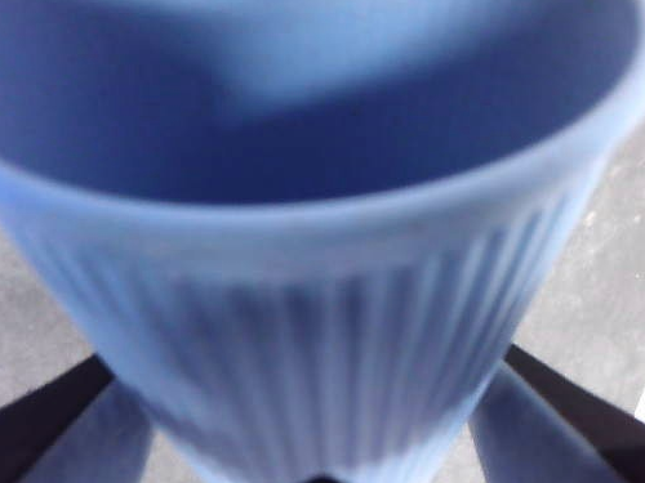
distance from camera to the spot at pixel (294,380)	7 cm
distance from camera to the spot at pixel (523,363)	10 cm
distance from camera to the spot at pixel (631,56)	8 cm
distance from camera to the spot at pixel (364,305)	6 cm
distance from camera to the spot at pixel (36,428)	7 cm
